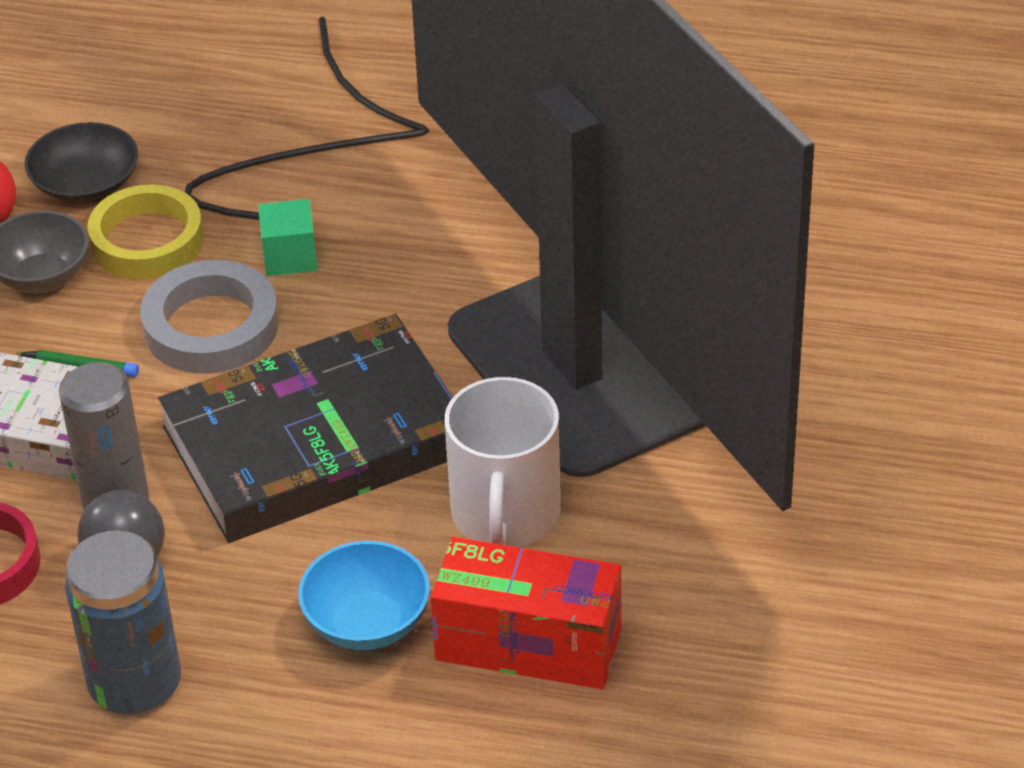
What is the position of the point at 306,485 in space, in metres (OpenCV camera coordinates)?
(-0.160, 0.079, 2.095)

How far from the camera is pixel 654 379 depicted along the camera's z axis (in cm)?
219.9

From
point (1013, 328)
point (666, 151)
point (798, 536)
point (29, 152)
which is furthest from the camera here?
point (29, 152)

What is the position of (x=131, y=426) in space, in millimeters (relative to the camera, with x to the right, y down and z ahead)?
(-291, 32, 2058)

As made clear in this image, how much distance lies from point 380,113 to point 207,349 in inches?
13.89

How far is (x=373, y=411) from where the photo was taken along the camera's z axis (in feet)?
7.05

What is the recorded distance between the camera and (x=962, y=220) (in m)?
2.34

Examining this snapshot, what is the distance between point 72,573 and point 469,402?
0.35m

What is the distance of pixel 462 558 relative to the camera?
1.98 m

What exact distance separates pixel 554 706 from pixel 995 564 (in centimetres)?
36.3

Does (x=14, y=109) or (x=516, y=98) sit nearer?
(x=516, y=98)

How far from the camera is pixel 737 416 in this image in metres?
2.00

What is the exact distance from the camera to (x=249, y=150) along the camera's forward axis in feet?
8.00

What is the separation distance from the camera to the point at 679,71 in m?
1.86

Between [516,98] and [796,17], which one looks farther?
[796,17]

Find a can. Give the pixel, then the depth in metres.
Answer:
[102,431], 2.038 metres

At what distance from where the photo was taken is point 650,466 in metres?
2.14

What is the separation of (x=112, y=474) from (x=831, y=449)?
568 millimetres
